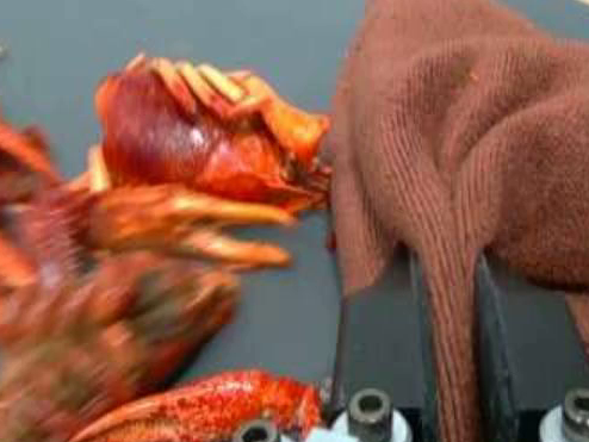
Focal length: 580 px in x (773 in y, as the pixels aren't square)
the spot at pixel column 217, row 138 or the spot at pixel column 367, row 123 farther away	The spot at pixel column 217, row 138
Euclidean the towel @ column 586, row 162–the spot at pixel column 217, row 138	12.3cm
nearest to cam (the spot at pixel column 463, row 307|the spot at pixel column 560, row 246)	The spot at pixel column 463, row 307
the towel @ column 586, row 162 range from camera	13.6cm
